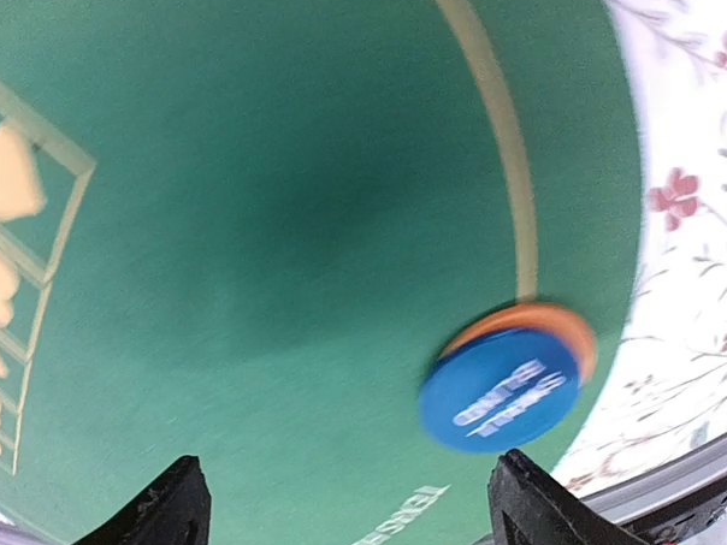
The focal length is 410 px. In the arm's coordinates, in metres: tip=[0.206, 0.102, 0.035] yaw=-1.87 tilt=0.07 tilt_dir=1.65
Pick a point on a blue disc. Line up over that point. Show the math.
Blue disc: at (506, 387)
Where the gripper would land: (354, 399)
Gap right in the picture ~ 0.043 m
Gap up in the picture ~ 0.010 m
Picture right, in the arm's axes = (cos(yaw), sin(yaw)) = (cos(-1.87), sin(-1.87)) = (-0.295, -0.956)
Picture up, in the arm's axes = (-sin(yaw), cos(yaw)) = (0.956, -0.295)
Move = gap right * picture right + gap up * picture up = 0.043 * (-0.295, -0.956) + 0.010 * (0.956, -0.295) = (-0.003, -0.044) m
Target = tip + move = (0.206, 0.102) + (-0.003, -0.044) = (0.203, 0.058) m
Distance to move = sqrt((-0.003)**2 + (-0.044)**2) = 0.044 m
Lined up to begin with (within 0.02 m)? 0.044 >= 0.02, so no
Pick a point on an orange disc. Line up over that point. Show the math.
Orange disc: at (554, 319)
Where the gripper would land: (354, 399)
Gap right in the picture ~ 0.055 m
Gap up in the picture ~ 0.029 m
Picture right, in the arm's axes = (cos(yaw), sin(yaw)) = (cos(-1.87), sin(-1.87)) = (-0.295, -0.956)
Picture up, in the arm's axes = (-sin(yaw), cos(yaw)) = (0.956, -0.295)
Move = gap right * picture right + gap up * picture up = 0.055 * (-0.295, -0.956) + 0.029 * (0.956, -0.295) = (0.011, -0.061) m
Target = tip + move = (0.206, 0.102) + (0.011, -0.061) = (0.217, 0.041) m
Distance to move = sqrt(0.011**2 + (-0.061)**2) = 0.062 m
Lined up to begin with (within 0.02 m)? 0.062 >= 0.02, so no
